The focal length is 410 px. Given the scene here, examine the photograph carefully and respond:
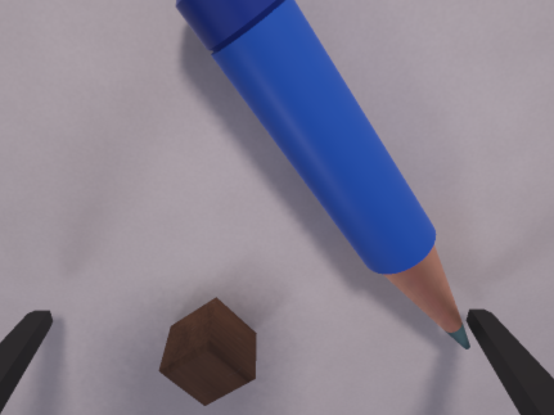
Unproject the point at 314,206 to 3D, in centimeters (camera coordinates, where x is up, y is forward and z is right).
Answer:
(0.1, 9.6, 0.8)

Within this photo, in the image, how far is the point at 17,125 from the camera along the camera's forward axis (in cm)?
8.4

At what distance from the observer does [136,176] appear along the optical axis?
0.299 ft

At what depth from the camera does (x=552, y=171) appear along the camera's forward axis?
93mm

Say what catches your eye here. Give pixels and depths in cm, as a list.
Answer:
- block [210,352]: 9.6 cm
- marker [316,122]: 6.9 cm

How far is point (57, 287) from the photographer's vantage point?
107 mm

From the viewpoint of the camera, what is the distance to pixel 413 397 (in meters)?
0.131

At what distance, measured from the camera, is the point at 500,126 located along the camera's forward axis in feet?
0.287

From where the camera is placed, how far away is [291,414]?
13.5 cm

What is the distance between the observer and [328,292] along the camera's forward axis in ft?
0.359
